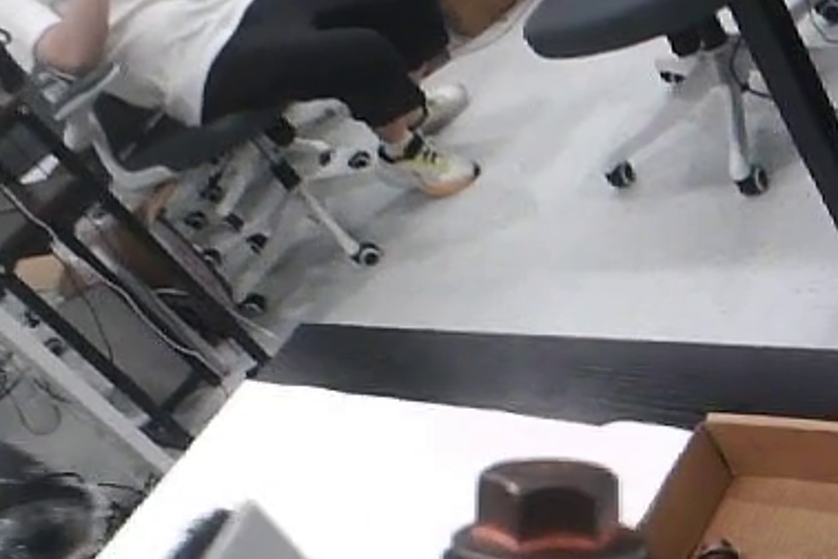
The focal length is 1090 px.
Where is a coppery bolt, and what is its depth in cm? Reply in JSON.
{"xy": [528, 497], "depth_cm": 10.6}
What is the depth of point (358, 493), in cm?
74.9
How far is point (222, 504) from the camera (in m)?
0.829
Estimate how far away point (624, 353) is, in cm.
71.1
